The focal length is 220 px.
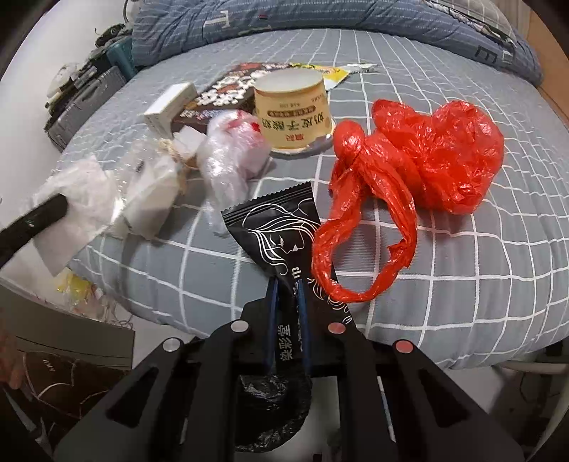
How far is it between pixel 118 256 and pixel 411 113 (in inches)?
12.57

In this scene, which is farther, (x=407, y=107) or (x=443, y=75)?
(x=443, y=75)

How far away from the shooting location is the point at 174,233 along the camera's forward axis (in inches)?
6.93

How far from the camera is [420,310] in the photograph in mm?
130

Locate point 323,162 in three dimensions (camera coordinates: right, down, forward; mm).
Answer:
(30, -63, 191)

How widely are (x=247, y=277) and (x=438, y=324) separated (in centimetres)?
14.8

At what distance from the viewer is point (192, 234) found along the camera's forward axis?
17.2 cm

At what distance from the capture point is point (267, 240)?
0.402 feet

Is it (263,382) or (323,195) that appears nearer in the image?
(323,195)

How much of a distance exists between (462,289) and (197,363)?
6.98 inches

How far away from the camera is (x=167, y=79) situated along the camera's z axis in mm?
468

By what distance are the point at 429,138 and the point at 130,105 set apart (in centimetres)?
68.3

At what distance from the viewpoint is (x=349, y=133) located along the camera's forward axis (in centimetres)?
13.2

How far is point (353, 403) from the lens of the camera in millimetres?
44

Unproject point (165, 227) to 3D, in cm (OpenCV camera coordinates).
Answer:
(-11.6, -0.4, 18.1)

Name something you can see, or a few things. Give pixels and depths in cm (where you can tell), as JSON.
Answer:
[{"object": "black-lined bin", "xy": [274, 401], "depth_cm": 49.6}, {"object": "crumpled clear plastic bag", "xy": [231, 156]}, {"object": "black sachet", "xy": [280, 234], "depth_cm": 12.6}, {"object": "yellow paper cup", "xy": [293, 110], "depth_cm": 16.6}, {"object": "red plastic bag", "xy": [426, 160], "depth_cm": 12.7}]

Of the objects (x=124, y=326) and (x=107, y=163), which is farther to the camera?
(x=124, y=326)

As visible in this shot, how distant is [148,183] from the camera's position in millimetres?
135
